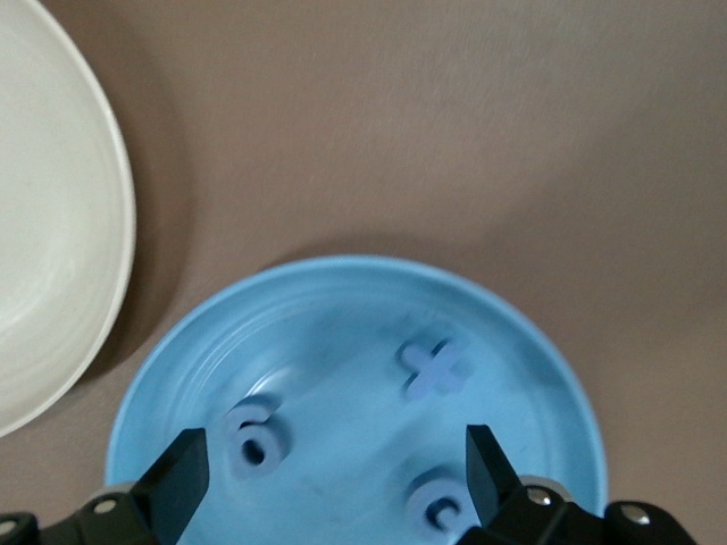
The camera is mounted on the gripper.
Could you work out the distance between point (176, 203) and point (662, 330)?
Options: 220mm | 101mm | 21mm | 46mm
220mm
Looking at this photo, what's the depth of point (662, 330)?
Options: 102mm | 192mm
192mm
Measure point (536, 290) to point (640, 162), straight line.
Options: 24mm | 68mm | 41mm
68mm
What depth would a depth sensor at the camera report for point (536, 290)?
Options: 191mm | 278mm
191mm
what depth is point (115, 461) at
Options: 279mm | 174mm | 720mm | 448mm
174mm
